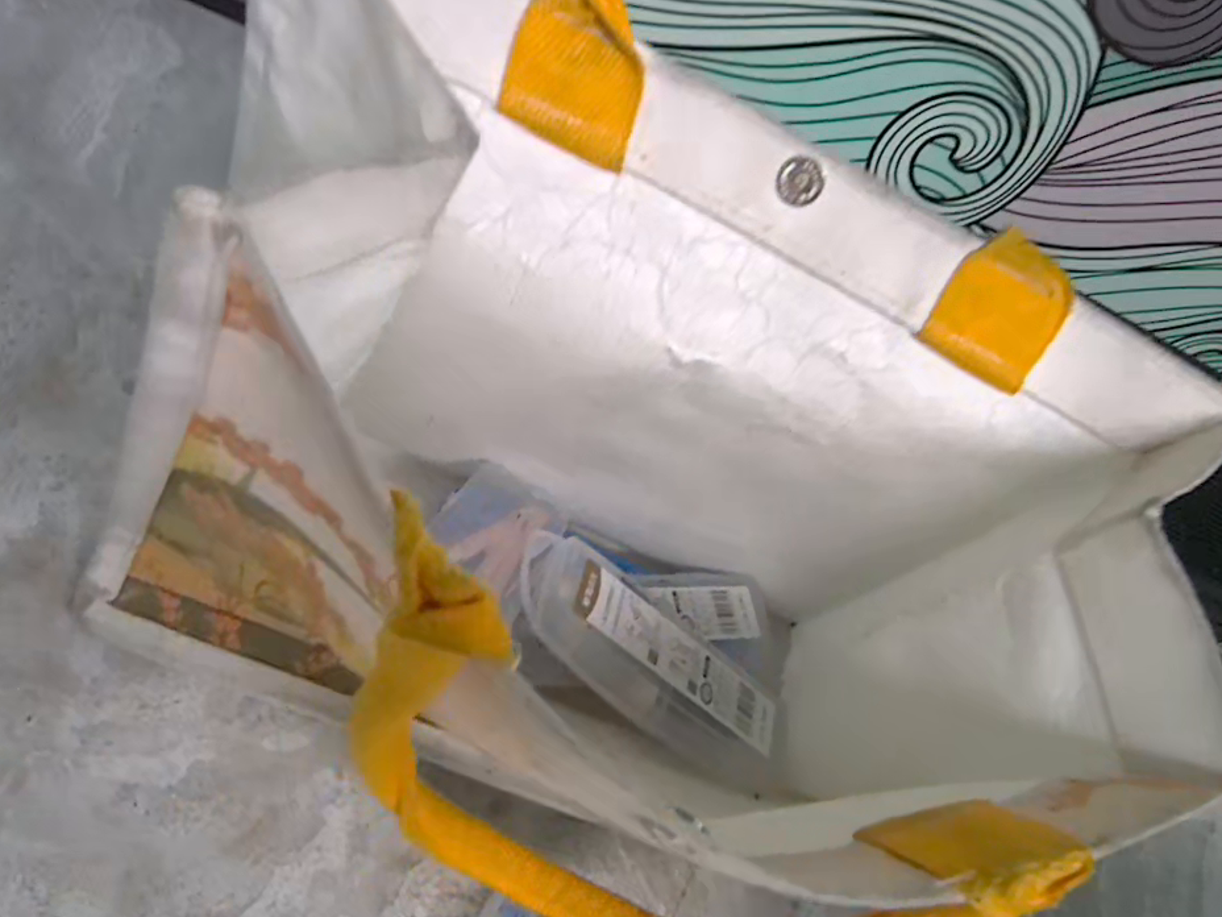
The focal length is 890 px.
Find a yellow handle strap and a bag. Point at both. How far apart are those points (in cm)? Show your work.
Yellow handle strap: pixel (570, 91), depth ≈ 25.0 cm
Bag: pixel (518, 261), depth ≈ 27.4 cm
Gap across the image ≈ 4.2 cm
Depth gap = 27.4 - 25.0 = 2.4 cm
Total distance = √(gap across the image² + depth gap²) = √(4.2² + 2.4²) = 4.8 cm
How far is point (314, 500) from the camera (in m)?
0.222
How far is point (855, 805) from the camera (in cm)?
23.5
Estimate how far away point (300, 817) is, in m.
0.331
